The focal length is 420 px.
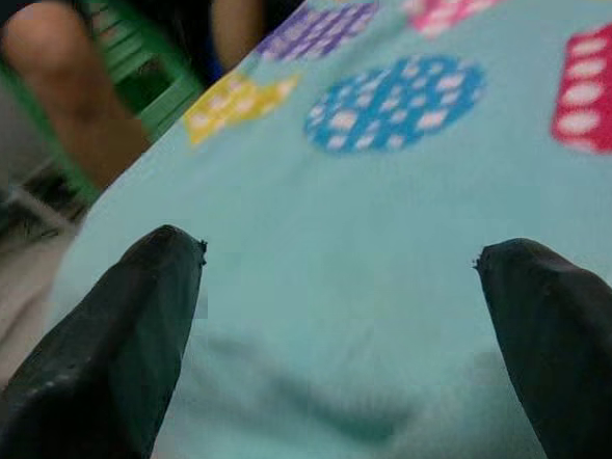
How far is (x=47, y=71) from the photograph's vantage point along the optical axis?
1.918 feet

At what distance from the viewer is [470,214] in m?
0.186

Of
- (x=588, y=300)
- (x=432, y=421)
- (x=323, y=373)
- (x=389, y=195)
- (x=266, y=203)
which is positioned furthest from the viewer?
(x=266, y=203)

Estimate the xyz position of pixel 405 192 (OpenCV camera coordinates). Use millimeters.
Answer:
(51, -19, 214)

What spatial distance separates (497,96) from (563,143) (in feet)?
0.205

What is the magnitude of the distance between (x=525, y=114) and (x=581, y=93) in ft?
0.105

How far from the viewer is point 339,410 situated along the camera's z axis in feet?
0.488

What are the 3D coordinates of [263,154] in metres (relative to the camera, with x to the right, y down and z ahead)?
(-0.030, -0.053, 0.297)

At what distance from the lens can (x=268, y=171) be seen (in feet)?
0.913

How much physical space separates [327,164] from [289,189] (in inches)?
1.14

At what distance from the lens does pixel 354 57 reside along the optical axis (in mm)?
368

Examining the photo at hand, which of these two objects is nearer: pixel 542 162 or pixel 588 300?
pixel 588 300

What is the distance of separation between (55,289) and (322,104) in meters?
0.224

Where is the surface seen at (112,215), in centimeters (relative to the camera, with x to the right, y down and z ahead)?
(-14.1, -1.0, 30.7)

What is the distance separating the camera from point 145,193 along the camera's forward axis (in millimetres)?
314

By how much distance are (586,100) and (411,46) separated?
160 millimetres

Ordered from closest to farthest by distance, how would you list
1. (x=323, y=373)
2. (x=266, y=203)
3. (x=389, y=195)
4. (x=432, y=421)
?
(x=432, y=421) → (x=323, y=373) → (x=389, y=195) → (x=266, y=203)

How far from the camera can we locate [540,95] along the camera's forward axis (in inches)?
9.44

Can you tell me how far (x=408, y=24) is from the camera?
1.254 feet

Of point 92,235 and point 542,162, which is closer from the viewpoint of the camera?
point 542,162

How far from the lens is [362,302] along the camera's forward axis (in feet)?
0.547

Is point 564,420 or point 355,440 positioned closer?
point 564,420

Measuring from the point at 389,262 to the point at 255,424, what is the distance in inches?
3.46
